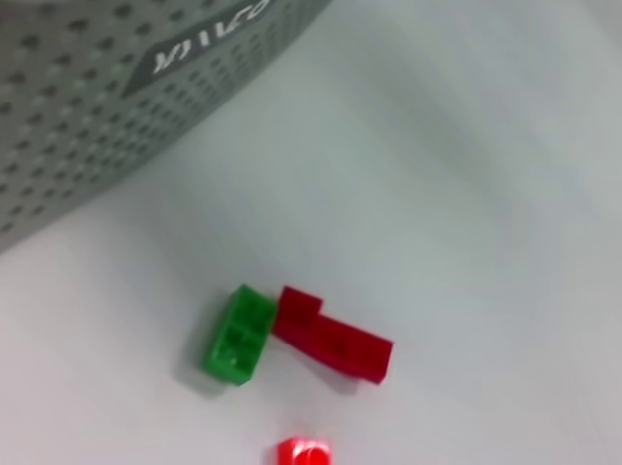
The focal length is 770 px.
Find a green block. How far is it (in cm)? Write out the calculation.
Location: (237, 333)
Edge pixels: (221, 380), (258, 292)
Span in pixels = sqrt((258 - 221)^2 + (380 - 292)^2) = 95 px
True span ≈ 3.3 cm
Depth = focal length * true span / span in pixels = 770 * 3.3 / 95 = 26.7 cm
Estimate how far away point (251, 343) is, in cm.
26.6
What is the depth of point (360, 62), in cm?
39.1
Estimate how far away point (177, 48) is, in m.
0.184
